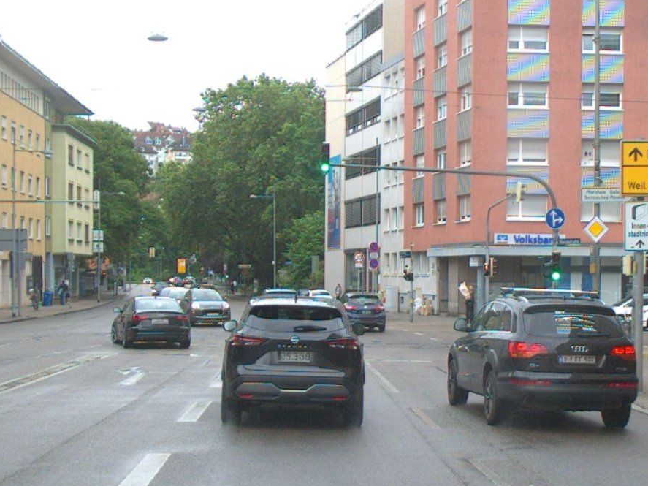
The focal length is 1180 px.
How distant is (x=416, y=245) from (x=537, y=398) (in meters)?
55.0

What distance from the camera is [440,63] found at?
67103 millimetres

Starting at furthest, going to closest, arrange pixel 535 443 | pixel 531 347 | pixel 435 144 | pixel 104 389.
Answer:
pixel 435 144, pixel 104 389, pixel 531 347, pixel 535 443

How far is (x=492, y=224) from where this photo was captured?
60716mm

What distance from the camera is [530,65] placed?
60.9 meters

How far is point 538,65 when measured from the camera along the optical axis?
6088 cm

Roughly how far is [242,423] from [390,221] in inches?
2515

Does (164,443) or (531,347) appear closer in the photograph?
(164,443)

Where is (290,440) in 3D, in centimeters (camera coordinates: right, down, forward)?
(-39, 220, 1373)

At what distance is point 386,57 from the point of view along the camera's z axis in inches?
3117

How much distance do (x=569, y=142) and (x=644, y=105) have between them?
14.4 ft

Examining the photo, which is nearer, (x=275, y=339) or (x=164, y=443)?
(x=164, y=443)

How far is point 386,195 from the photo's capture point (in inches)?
3064

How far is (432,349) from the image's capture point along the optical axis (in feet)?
120

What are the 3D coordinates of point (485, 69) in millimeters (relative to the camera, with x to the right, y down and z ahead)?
(8322, -8510, 60828)

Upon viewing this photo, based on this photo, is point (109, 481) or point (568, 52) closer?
point (109, 481)

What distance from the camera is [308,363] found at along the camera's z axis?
14088mm

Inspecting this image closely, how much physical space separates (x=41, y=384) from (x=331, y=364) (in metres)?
8.63

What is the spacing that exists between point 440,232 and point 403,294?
9.12 m

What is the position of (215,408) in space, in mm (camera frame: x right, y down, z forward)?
(-1592, 2311, 17349)

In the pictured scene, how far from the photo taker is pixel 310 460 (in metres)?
11.9

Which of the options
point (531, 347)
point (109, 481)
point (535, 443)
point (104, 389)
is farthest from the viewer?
point (104, 389)

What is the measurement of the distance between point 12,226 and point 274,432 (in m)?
67.3
